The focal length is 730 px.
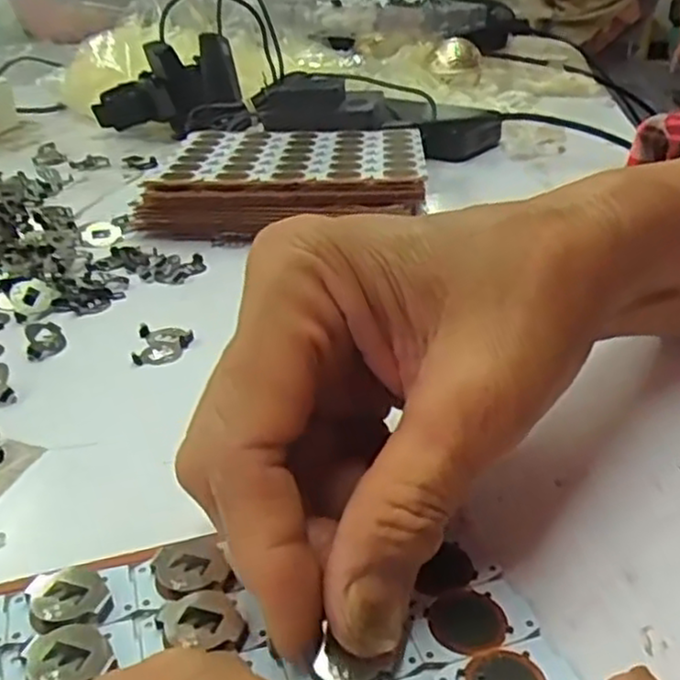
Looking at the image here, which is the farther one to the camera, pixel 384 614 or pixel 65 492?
pixel 65 492

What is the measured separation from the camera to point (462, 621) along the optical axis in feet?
0.573

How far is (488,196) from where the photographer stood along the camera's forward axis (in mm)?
489

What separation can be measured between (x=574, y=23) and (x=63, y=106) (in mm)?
2121

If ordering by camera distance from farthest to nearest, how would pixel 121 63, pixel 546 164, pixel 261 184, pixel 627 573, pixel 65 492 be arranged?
pixel 121 63, pixel 546 164, pixel 261 184, pixel 65 492, pixel 627 573

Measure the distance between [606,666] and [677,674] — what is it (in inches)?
0.63

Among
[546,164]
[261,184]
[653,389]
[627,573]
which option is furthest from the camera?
[546,164]

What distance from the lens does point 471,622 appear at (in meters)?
0.174

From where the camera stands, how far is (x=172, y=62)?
57.7 centimetres

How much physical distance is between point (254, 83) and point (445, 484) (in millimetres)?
615

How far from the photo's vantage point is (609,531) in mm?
202

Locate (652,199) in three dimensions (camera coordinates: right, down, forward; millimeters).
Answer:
(88, -39, 204)

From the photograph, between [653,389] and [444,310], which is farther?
[653,389]

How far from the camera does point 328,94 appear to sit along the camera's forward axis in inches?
18.86

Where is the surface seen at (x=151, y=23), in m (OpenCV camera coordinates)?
(-0.178, -0.300, 0.690)

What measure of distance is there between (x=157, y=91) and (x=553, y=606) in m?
0.508

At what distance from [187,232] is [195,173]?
0.106 feet

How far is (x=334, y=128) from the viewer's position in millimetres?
476

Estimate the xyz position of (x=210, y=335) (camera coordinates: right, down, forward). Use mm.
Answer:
(-55, -2, 306)

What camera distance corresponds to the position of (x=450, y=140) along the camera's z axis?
517 millimetres

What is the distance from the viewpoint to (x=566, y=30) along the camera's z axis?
2340 mm

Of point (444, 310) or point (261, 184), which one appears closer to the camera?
point (444, 310)
